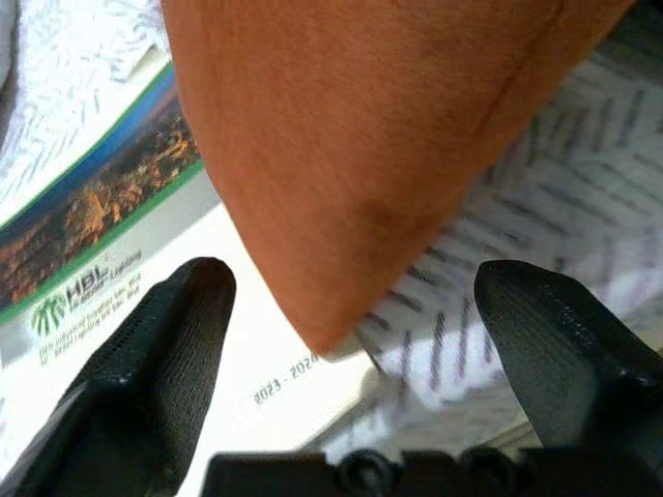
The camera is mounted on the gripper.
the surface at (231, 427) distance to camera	19.8 centimeters.
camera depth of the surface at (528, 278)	8.4 centimeters.
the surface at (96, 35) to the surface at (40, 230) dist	23.5 centimeters.
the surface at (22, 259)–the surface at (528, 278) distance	34.5 centimeters.
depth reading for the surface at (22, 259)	30.3 centimeters.
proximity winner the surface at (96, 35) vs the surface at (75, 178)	The surface at (75, 178).
